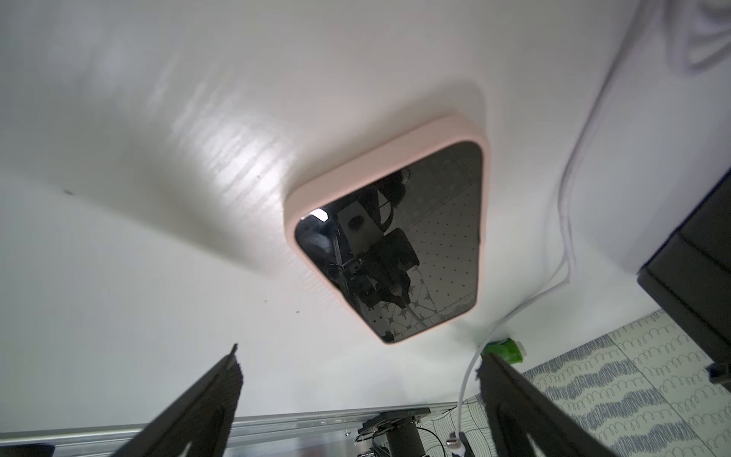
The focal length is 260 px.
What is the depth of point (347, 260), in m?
0.107
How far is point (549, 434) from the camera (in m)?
0.062
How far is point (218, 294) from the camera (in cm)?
11.1
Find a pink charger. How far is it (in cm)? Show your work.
Location: (384, 222)
Endpoints: (322, 279), (487, 196)
Size in pixels = √((487 − 322)² + (279 − 196)²) = 185 px
True size ≈ 7.5 cm
Distance from the camera = focal length × true size / size in pixels = 260 × 7.5 / 185 = 10.5 cm
